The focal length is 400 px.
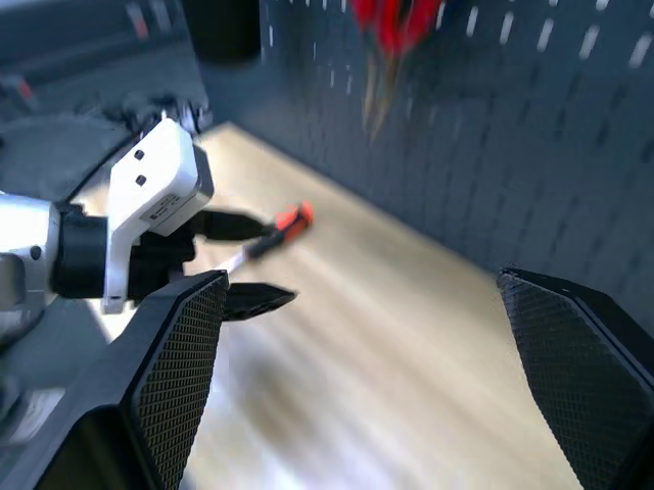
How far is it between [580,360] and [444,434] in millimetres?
237

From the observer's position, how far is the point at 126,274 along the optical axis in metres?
0.22

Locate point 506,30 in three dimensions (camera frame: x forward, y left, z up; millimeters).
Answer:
(240, -111, 129)

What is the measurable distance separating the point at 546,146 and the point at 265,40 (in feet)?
1.08

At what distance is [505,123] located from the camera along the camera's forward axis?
27.4cm

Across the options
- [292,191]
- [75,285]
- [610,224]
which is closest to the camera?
[75,285]

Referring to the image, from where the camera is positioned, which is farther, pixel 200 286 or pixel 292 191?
pixel 292 191

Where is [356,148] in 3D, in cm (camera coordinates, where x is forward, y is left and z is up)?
(42.7, -3.6, 10.1)

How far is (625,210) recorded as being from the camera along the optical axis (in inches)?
9.56

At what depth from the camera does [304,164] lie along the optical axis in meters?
0.54

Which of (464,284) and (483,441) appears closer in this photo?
(483,441)

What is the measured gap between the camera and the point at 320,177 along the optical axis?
1.694 feet

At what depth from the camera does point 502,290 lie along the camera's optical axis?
104 mm

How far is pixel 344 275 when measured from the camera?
394 mm

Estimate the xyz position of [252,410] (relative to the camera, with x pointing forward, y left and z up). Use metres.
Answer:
(0.305, 0.052, -0.127)

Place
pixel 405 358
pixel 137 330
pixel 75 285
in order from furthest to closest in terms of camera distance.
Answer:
pixel 405 358 > pixel 75 285 > pixel 137 330

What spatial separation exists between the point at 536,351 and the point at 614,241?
225mm

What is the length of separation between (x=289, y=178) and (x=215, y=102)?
257mm

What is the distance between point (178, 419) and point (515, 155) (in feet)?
0.92

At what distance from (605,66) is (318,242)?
0.28 m

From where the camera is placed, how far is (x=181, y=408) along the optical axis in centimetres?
7.3

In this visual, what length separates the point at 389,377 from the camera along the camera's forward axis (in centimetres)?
31.3
